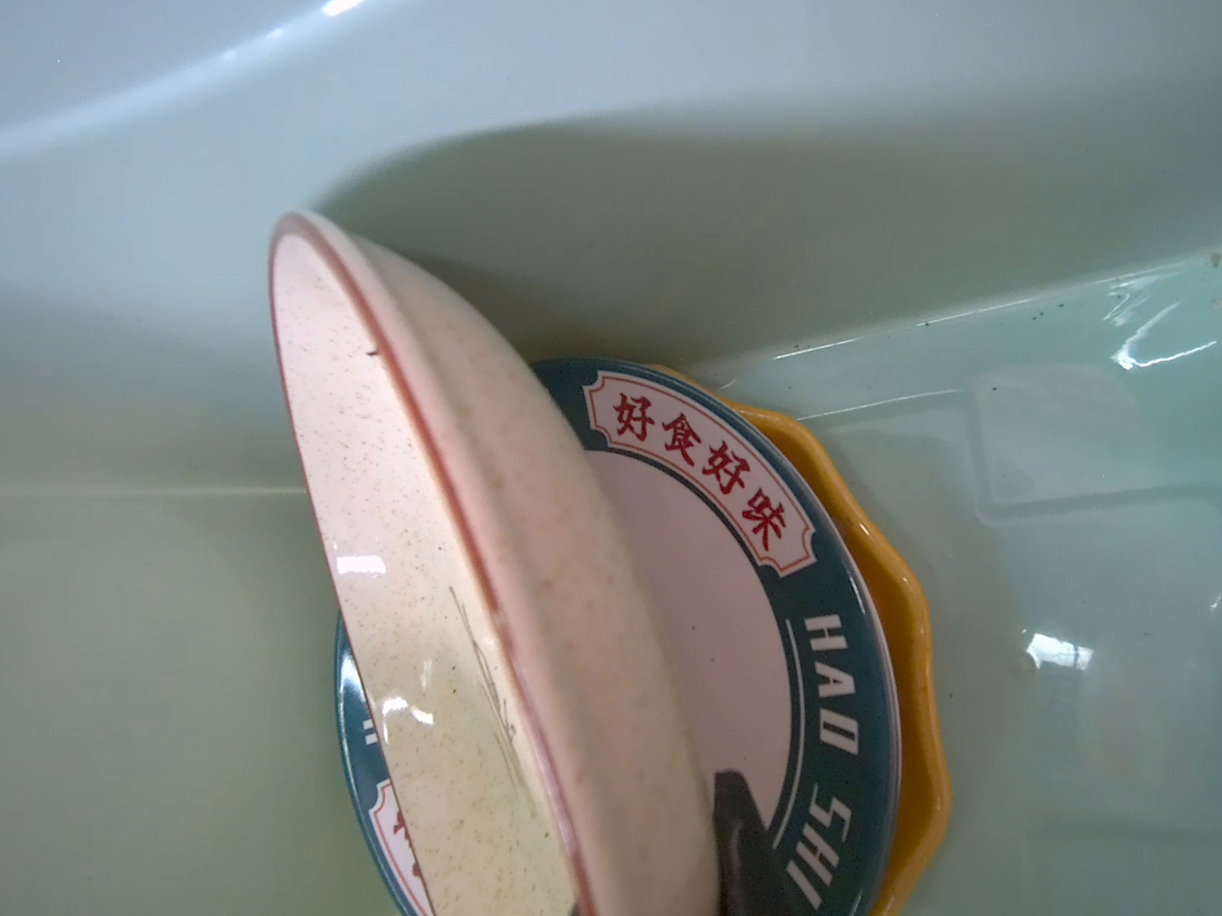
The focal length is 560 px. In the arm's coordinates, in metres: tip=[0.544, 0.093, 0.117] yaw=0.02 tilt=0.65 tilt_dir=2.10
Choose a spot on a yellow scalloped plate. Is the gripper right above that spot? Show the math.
Yellow scalloped plate: at (916, 700)
Going straight down, the gripper lands at: (745, 711)
Offset right in the picture ≈ 0.042 m
Offset up in the picture ≈ 0.001 m
Picture right, in the arm's axes = (cos(yaw), sin(yaw)) = (cos(0.02), sin(0.02)) = (1.000, 0.020)
Picture up, in the arm's axes = (-sin(yaw), cos(yaw)) = (-0.020, 1.000)
Move = offset right * picture right + offset up * picture up = 0.042 * (1.000, 0.020) + 0.001 * (-0.020, 1.000) = (0.042, 0.002) m
New position = tip + move = (0.544, 0.093) + (0.042, 0.002) = (0.586, 0.095) m
Distance to move = sqrt(0.042^2 + 0.002^2) = 0.042 m
Lined up (within 0.02 m)? 0.042 >= 0.02, so no
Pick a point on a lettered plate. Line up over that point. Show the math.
Lettered plate: at (825, 666)
Going straight down, the gripper lands at: (745, 711)
Offset right in the picture ≈ 0.021 m
Offset up in the picture ≈ 0.012 m
Picture right, in the arm's axes = (cos(yaw), sin(yaw)) = (cos(0.02), sin(0.02)) = (1.000, 0.020)
Picture up, in the arm's axes = (-sin(yaw), cos(yaw)) = (-0.020, 1.000)
Move = offset right * picture right + offset up * picture up = 0.021 * (1.000, 0.020) + 0.012 * (-0.020, 1.000) = (0.021, 0.012) m
New position = tip + move = (0.544, 0.093) + (0.021, 0.012) = (0.565, 0.105) m
Distance to move = sqrt(0.021^2 + 0.012^2) = 0.024 m
Lined up to begin with (within 0.02 m)? 0.024 >= 0.02, so no
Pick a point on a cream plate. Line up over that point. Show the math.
Cream plate: at (424, 569)
Going straight down, the gripper lands at: (745, 711)
Offset right in the picture ≈ -0.087 m
Offset up in the picture ≈ 0.033 m
Picture right, in the arm's axes = (cos(yaw), sin(yaw)) = (cos(0.02), sin(0.02)) = (1.000, 0.020)
Picture up, in the arm's axes = (-sin(yaw), cos(yaw)) = (-0.020, 1.000)
Move = offset right * picture right + offset up * picture up = -0.087 * (1.000, 0.020) + 0.033 * (-0.020, 1.000) = (-0.088, 0.031) m
New position = tip + move = (0.544, 0.093) + (-0.088, 0.031) = (0.456, 0.124) m
Distance to move = sqrt((-0.088)^2 + 0.031^2) = 0.093 m
Lined up to begin with (within 0.02 m)? 0.093 >= 0.02, so no
